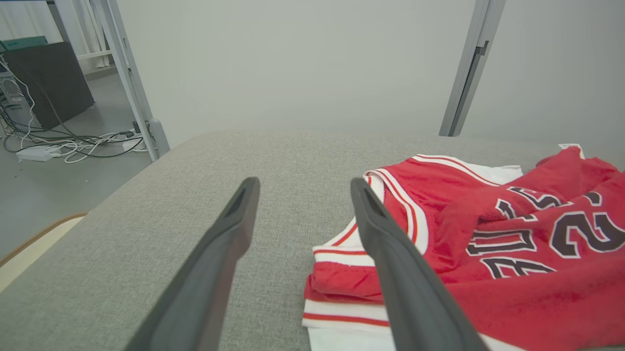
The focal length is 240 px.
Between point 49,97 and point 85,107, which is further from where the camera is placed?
point 85,107

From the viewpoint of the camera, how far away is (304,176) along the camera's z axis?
0.310 m

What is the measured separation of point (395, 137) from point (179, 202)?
35.3 cm

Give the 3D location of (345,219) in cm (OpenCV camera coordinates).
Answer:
(3.4, 5.1, 24.2)

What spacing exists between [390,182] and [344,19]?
49.7 cm

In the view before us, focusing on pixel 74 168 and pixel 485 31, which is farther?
pixel 74 168

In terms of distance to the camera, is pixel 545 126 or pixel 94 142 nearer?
pixel 545 126

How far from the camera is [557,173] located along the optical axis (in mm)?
225

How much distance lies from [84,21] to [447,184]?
3.686 metres

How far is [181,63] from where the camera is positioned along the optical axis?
712mm

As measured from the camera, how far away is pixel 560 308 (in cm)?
15.5

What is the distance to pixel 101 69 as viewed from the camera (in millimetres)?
2542

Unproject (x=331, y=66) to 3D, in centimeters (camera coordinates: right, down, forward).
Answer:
(5.1, -28.3, 64.9)

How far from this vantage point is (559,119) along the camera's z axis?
629 millimetres

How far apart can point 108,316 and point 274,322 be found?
0.415 feet

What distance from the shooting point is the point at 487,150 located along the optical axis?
1.208 ft

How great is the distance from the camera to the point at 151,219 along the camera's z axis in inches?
10.04

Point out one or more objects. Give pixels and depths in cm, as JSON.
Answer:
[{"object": "dark cabinet", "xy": [49, 83], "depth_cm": 130.1}]
